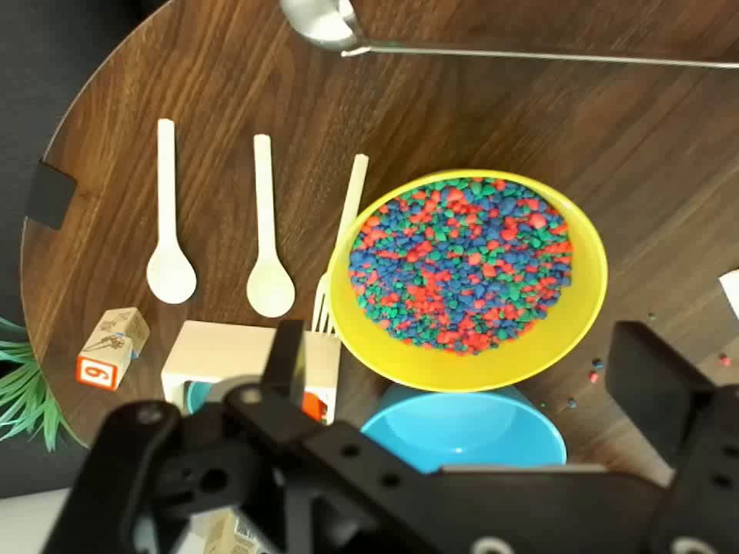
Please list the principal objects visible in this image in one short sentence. The view includes a yellow bowl of colourful pebbles, a blue bowl, two pale spoons, a fork, a metal ladle, toy blocks, part of a green plant and a dark gripper on or around a wooden table.
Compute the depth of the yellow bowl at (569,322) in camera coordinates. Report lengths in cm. 38.6 centimeters
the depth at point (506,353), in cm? 41.5 centimeters
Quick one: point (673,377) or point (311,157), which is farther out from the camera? point (311,157)
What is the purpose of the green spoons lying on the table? The spoons are cream-coloured, not green.
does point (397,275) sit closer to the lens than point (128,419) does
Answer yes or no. no
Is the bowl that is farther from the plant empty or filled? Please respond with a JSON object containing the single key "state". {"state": "filled"}
